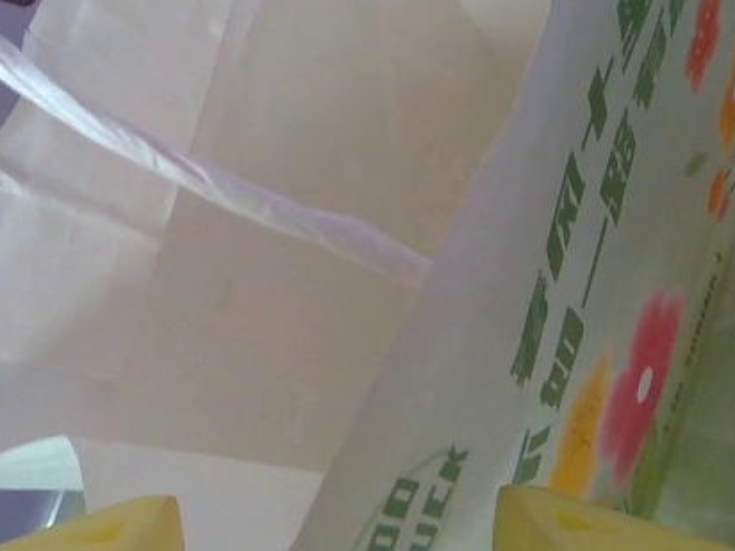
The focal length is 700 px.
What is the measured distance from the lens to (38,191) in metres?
0.160

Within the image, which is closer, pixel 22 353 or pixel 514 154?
pixel 514 154

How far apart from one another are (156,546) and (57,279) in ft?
0.345

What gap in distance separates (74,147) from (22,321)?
4.4cm

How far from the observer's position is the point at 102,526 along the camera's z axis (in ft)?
0.262

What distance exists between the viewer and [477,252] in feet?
0.327

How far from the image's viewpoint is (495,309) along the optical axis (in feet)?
0.363

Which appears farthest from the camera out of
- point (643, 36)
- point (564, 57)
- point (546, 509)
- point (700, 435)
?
point (700, 435)

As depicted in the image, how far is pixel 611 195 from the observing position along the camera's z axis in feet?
0.487

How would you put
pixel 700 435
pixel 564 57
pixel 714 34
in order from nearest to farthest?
pixel 564 57 < pixel 714 34 < pixel 700 435

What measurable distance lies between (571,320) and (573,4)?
67 millimetres

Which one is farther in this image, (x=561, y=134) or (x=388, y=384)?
(x=561, y=134)

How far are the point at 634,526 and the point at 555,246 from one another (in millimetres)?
58

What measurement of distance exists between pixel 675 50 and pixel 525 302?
8.4 centimetres

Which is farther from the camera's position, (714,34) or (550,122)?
(714,34)

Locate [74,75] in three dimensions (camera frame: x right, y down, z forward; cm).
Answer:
(-7.0, -4.8, 16.0)

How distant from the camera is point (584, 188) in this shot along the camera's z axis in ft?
0.431

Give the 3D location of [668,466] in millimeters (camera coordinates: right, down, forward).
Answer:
(126, 80, 301)

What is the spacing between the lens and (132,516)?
0.269 ft

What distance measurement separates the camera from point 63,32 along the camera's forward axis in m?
0.155

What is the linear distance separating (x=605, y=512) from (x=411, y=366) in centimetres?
2.9

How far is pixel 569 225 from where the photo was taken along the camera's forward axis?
5.13 inches

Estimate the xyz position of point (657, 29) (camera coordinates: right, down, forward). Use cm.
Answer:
(6.0, -5.1, 14.6)
